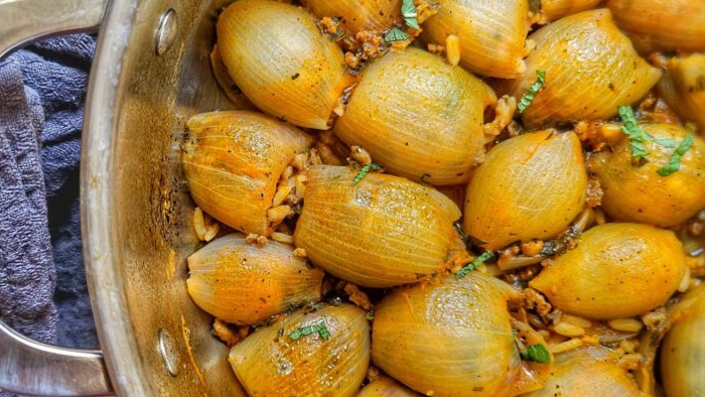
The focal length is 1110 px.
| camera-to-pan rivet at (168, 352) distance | 26 cm. |
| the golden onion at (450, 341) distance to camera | 27 cm. |
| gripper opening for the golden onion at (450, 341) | 3 cm. |
